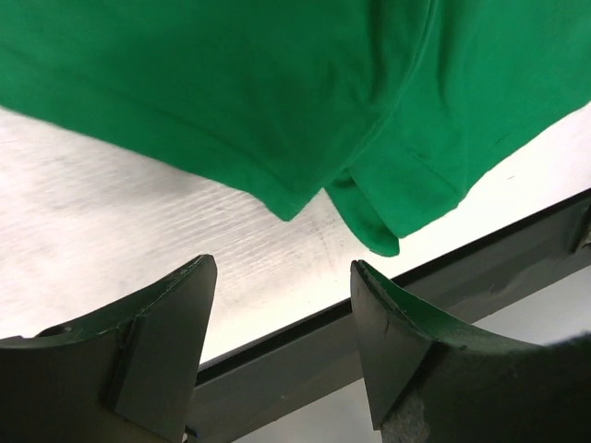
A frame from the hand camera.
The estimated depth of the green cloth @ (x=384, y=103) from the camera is 17 cm.
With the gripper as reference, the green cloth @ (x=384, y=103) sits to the right.
